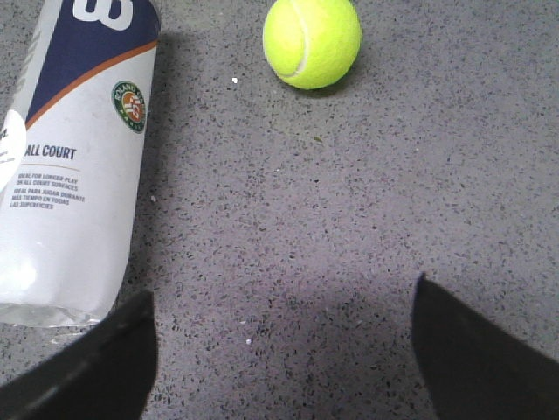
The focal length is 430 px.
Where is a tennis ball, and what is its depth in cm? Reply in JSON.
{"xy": [311, 37], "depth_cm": 27.1}
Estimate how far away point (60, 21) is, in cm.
24.8
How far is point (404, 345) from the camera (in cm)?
23.8
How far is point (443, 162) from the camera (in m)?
0.292
